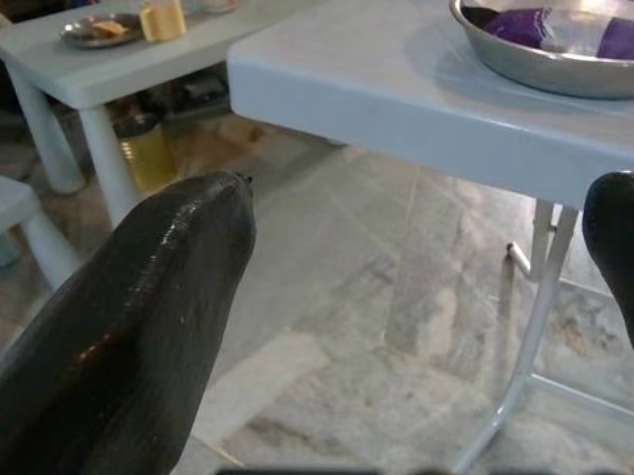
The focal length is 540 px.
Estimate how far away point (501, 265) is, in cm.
122.9
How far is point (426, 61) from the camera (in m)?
0.350
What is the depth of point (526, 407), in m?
0.944
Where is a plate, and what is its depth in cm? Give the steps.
Pixel: (76, 33)
Edge pixels: (60, 37), (140, 26)
Size in the image = sqrt((140 - 60)^2 + (37 - 26)^2) = 81 px
True size ≈ 16.6 cm
Depth = focal length * true size / size in the image = 540 * 16.6 / 81 = 110.7 cm
